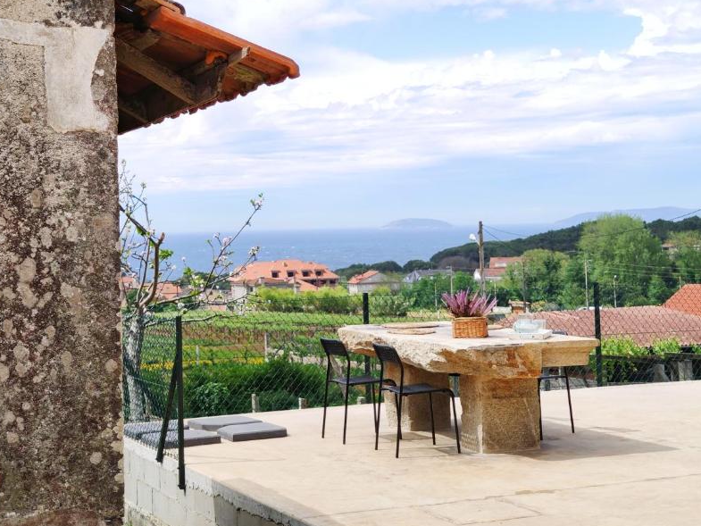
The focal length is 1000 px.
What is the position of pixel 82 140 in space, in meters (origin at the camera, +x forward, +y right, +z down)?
(4.03, -1.08, -0.49)

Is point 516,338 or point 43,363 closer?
point 43,363

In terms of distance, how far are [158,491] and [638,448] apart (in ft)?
11.2

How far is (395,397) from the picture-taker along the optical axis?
814cm

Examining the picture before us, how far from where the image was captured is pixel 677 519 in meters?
5.26

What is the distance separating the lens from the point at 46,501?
3982 mm

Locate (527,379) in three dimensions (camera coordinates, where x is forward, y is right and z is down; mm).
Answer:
(7176, 1271, 840)

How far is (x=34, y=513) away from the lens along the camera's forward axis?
3.97 m

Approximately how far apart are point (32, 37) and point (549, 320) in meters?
15.1

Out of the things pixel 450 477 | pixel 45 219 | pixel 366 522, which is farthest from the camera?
pixel 450 477

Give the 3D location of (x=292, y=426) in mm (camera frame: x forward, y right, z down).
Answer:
(8561, -495, 1394)

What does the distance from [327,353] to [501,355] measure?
5.73 feet

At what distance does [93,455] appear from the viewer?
13.3 ft

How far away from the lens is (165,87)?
17.1 feet

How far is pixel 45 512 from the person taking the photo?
3980 mm

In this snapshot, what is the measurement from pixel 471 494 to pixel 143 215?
6950 millimetres

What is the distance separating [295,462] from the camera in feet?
22.9

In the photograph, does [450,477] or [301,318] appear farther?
[301,318]

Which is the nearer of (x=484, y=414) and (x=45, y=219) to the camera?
(x=45, y=219)

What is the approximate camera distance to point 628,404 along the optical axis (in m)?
9.27

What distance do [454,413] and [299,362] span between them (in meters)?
8.82

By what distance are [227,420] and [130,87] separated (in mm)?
3449

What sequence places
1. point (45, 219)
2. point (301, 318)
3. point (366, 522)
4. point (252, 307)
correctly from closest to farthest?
point (45, 219) → point (366, 522) → point (252, 307) → point (301, 318)
